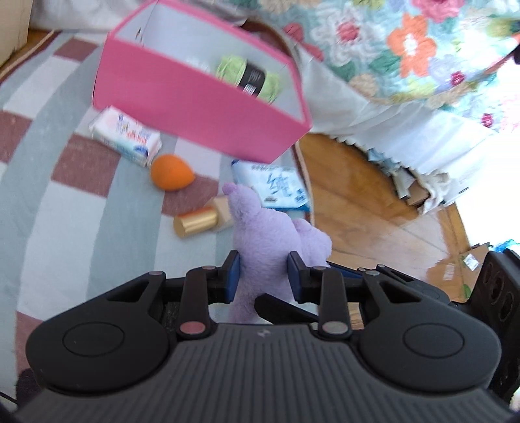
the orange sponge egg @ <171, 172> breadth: 43 millimetres
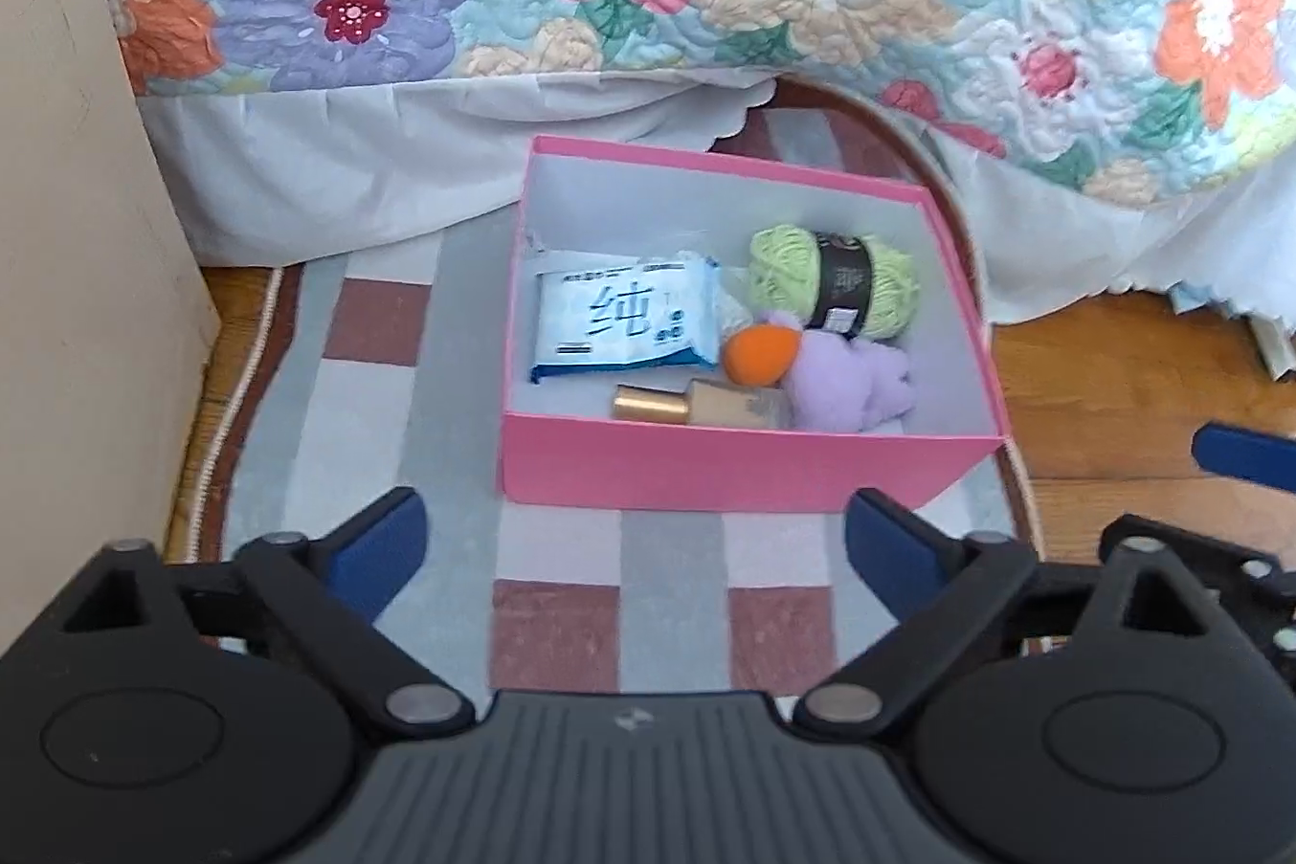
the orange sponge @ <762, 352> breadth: 46 millimetres
